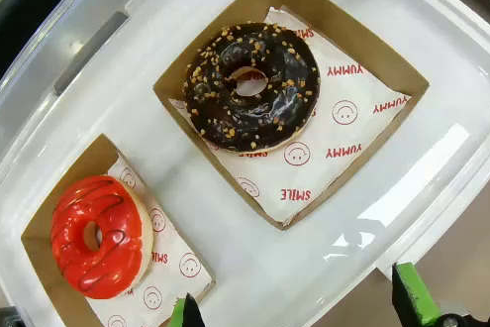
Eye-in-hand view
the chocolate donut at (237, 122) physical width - 9cm
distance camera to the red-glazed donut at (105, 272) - 23cm
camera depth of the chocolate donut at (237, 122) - 22cm
